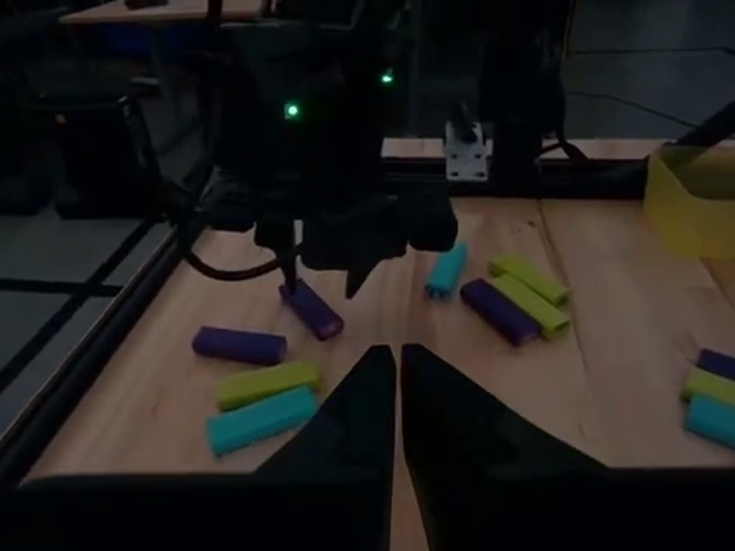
- Who's closer to the camera, the spot at pixel (170, 91) or the spot at pixel (582, 311)? Answer in a sentence.
- The spot at pixel (582, 311) is nearer.
- Distance from camera: which is greater, the spot at pixel (506, 114) or the spot at pixel (521, 412)? Answer in a sentence.
- The farther one is the spot at pixel (506, 114).
- Compared with the spot at pixel (634, 112), is the spot at pixel (400, 309) closer to the camera?
- yes
